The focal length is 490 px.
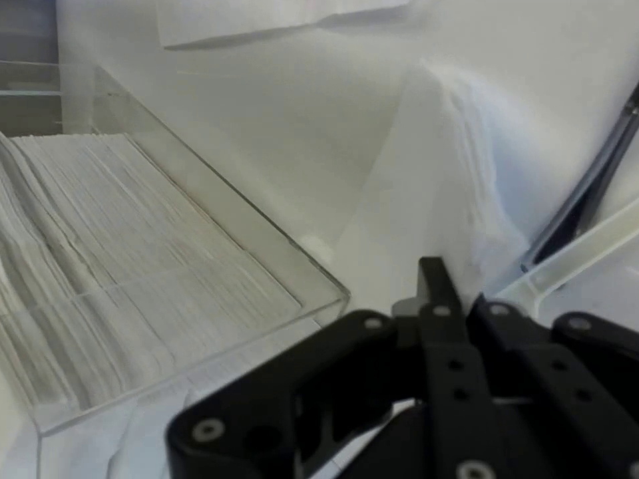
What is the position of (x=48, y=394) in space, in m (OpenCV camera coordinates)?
(-0.097, 0.056, 0.182)

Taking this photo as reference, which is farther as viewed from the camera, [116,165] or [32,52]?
[32,52]

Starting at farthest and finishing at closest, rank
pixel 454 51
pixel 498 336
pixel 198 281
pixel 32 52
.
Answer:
pixel 32 52 > pixel 198 281 > pixel 454 51 > pixel 498 336

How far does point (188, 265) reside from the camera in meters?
0.286

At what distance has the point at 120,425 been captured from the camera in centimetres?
19.8

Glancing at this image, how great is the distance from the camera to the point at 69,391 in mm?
187

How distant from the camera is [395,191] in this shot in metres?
0.239

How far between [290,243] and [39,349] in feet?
0.464

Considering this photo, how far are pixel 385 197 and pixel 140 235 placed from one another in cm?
15.0

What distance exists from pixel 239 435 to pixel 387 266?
0.175 metres

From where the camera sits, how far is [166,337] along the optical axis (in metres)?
0.235

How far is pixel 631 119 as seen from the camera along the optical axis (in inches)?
6.45

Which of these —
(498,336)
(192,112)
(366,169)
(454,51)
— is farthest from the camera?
(192,112)

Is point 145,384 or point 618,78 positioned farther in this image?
point 145,384

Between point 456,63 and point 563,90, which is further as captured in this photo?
point 456,63

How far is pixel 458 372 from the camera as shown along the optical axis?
9.4cm

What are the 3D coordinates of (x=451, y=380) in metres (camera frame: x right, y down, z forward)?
(0.025, 0.027, 0.091)

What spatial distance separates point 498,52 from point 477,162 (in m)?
0.066

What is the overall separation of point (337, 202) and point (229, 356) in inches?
3.86

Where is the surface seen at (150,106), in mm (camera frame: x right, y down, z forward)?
(-127, -101, 379)

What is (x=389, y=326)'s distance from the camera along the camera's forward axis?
0.119m

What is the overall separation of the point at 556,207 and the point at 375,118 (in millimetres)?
96

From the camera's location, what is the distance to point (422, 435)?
0.082m
